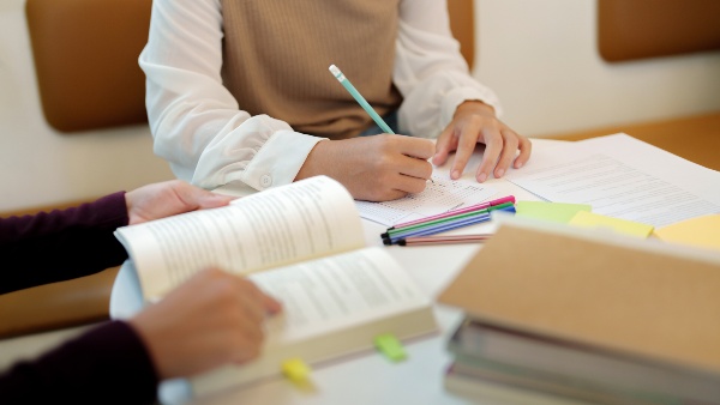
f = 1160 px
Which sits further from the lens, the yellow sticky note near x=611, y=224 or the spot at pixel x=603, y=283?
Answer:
the yellow sticky note near x=611, y=224
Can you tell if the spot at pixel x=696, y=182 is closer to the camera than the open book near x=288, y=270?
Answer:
No.
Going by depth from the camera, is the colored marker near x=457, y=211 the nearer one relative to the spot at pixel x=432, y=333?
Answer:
No.
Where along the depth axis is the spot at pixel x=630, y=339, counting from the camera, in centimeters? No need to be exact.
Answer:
The depth is 75 centimeters.
